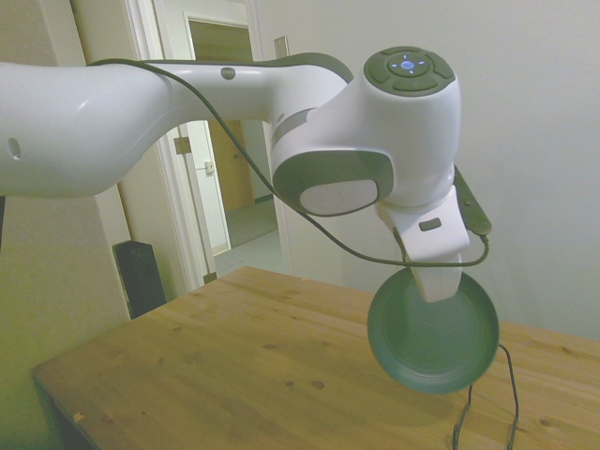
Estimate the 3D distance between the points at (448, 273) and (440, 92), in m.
0.19
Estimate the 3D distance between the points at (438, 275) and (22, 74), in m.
0.41
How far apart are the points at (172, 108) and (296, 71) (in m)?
0.13
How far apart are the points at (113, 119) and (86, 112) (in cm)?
2.0
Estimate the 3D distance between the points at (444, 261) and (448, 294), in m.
0.06
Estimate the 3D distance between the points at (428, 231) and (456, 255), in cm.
4.2
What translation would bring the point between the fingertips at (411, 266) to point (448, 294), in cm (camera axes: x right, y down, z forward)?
-0.3, 1.5, -15.0
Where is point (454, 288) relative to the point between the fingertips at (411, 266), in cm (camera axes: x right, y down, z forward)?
0.0, 0.6, -15.9
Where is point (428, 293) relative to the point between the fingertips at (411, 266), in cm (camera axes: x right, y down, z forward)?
-2.8, 1.2, -15.8
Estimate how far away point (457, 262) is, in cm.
37.9
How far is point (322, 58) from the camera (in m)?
0.38
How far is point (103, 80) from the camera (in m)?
0.30
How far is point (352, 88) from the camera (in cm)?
30.0
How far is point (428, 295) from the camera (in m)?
0.41
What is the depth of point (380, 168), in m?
0.31
